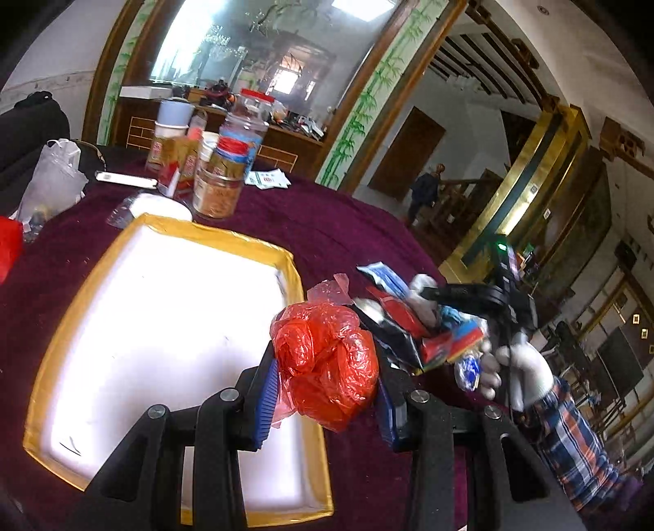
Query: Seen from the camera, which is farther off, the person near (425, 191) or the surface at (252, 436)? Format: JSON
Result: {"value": "person near (425, 191)"}
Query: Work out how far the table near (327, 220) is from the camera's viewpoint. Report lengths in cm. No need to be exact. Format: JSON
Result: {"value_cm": 61}
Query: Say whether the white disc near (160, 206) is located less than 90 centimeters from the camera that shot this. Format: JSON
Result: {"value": true}
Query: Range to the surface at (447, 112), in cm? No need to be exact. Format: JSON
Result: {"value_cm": 370}
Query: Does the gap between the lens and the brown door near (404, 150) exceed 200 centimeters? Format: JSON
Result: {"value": true}
